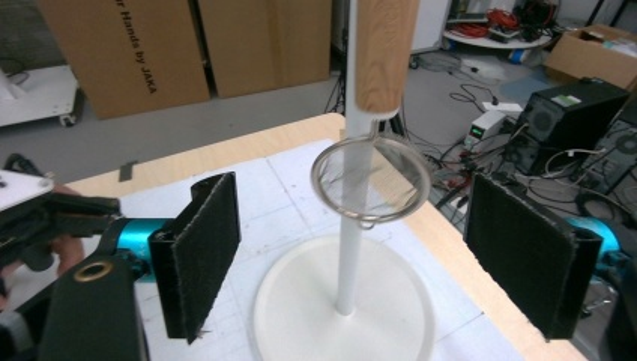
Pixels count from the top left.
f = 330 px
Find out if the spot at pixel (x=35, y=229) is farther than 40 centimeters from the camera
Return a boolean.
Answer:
False
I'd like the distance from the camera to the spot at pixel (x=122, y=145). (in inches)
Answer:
64.9 inches
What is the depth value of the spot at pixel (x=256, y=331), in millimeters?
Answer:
358 millimeters
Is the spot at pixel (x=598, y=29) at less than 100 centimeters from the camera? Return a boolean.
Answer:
False
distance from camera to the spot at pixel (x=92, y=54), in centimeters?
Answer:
156.1 centimeters
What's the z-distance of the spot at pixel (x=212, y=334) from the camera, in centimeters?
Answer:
36.5 centimeters
